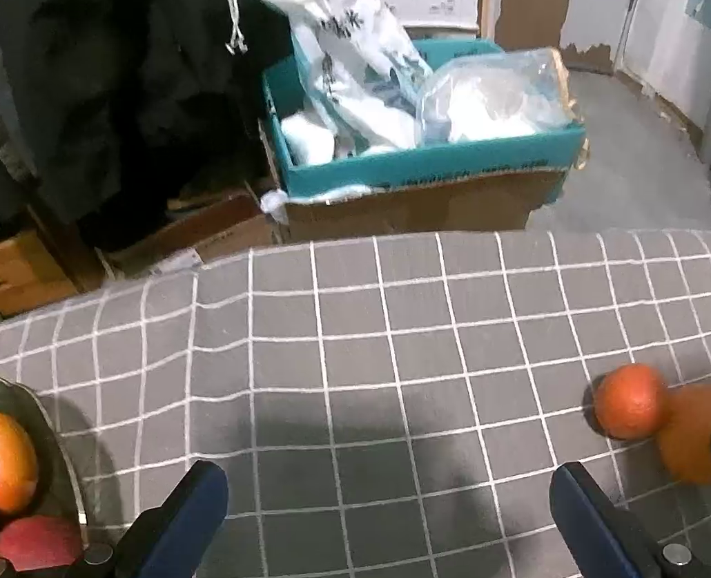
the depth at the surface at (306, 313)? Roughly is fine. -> 0.25 m
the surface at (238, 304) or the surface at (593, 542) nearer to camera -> the surface at (593, 542)
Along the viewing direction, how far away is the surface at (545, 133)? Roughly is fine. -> 0.42 m
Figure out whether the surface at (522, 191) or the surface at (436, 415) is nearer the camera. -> the surface at (436, 415)
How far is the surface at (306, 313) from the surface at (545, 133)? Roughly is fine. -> 0.35 m
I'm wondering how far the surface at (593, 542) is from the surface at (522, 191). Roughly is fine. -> 0.47 m
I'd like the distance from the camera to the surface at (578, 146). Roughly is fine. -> 0.44 m
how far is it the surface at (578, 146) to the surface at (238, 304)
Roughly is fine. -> 0.43 m
